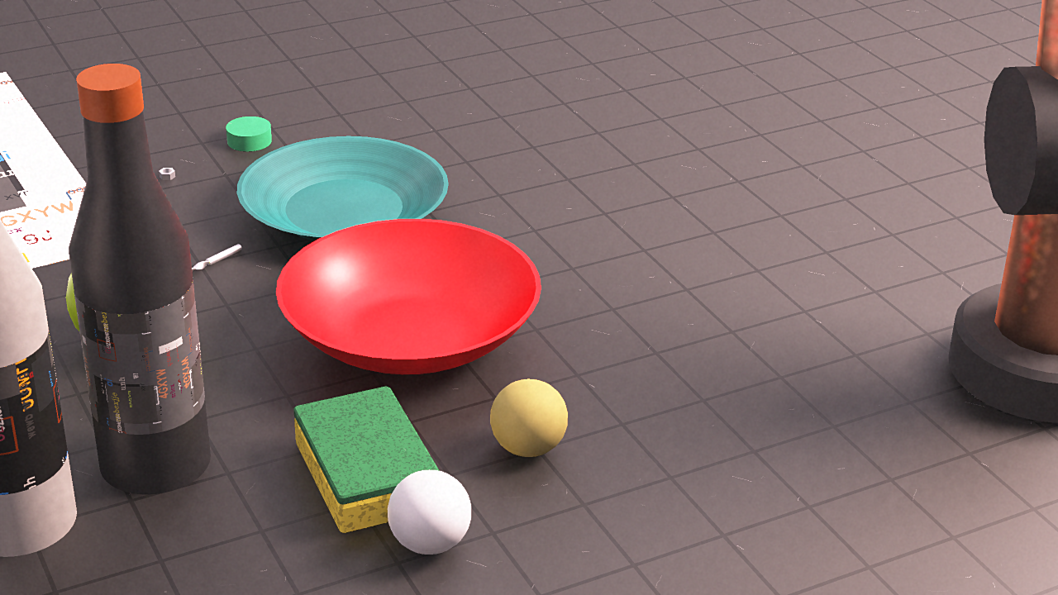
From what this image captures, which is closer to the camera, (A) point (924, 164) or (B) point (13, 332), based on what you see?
(B) point (13, 332)

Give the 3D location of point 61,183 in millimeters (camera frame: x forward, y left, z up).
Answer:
(1233, 326, 80)

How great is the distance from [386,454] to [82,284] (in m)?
0.181

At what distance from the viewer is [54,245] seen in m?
1.163

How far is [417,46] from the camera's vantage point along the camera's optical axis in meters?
1.435

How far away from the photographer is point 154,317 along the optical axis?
0.891 m

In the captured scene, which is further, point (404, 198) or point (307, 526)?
point (404, 198)

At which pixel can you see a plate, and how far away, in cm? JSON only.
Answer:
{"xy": [340, 184], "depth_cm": 123.0}

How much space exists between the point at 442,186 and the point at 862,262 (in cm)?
28.4

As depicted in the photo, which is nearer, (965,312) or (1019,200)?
(1019,200)

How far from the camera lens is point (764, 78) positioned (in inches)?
54.90

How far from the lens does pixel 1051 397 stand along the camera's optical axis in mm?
999

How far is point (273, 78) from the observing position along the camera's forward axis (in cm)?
138.0

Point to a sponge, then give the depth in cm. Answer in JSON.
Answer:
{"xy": [359, 453], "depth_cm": 93.8}

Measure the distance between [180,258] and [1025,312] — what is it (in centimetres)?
47.2

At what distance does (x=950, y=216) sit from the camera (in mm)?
1214

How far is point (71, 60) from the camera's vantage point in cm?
140.2

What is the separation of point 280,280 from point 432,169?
194 millimetres

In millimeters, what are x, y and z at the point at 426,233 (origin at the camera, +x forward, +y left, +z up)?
(1124, 65, 41)
